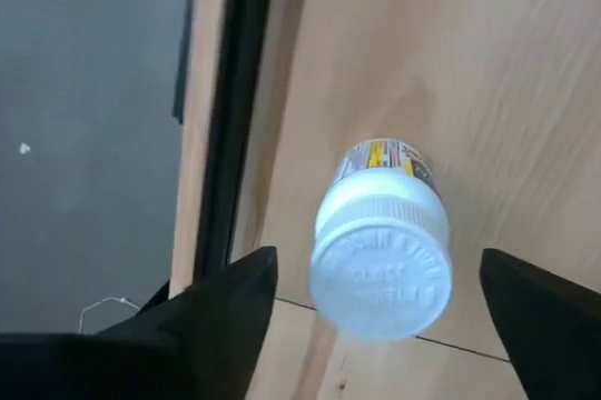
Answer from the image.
How far is it from the fingertips to the white bottle? Round it.
1 centimetre

